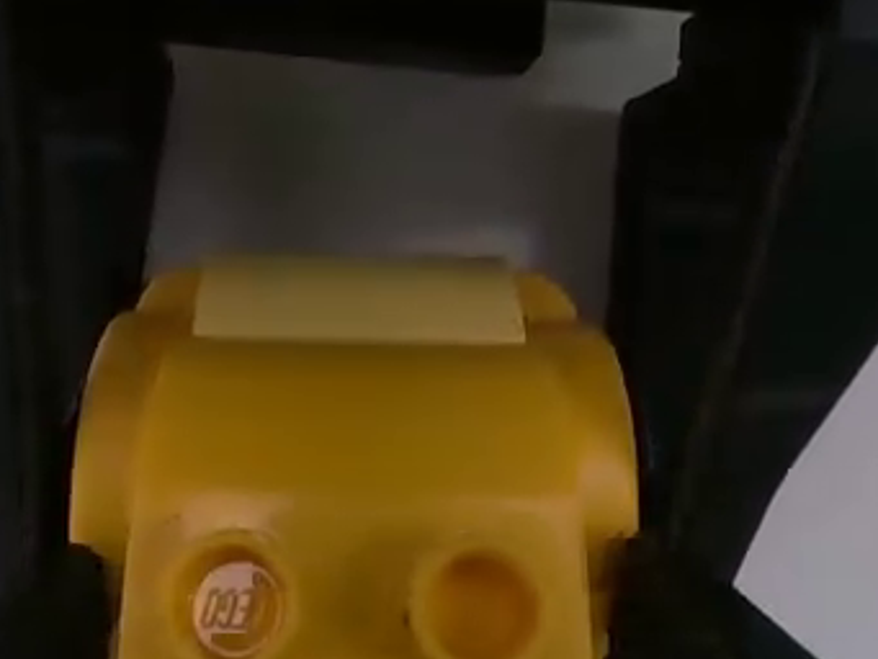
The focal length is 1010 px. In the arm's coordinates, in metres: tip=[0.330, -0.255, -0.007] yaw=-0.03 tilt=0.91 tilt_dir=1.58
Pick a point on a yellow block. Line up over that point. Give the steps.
Yellow block: pixel (354, 518)
Going straight down, the gripper lands at: (362, 595)
Gap right in the picture ≈ 0.000 m
Gap up in the picture ≈ 0.004 m
Picture right, in the arm's axes = (cos(yaw), sin(yaw)) = (cos(-0.03), sin(-0.03)) = (1.000, -0.030)
Picture up, in the arm's axes = (-sin(yaw), cos(yaw)) = (0.030, 1.000)
Move = gap right · picture right + gap up · picture up = 0.000 · (1.000, -0.030) + 0.004 · (0.030, 1.000) = (0.000, 0.004) m
New position = tip + move = (0.330, -0.255) + (0.000, 0.004) = (0.330, -0.251) m
Distance to move = √(0.000² + 0.004²) = 0.004 m
Lined up already (within 0.02 m)? 0.004 < 0.02, so yes
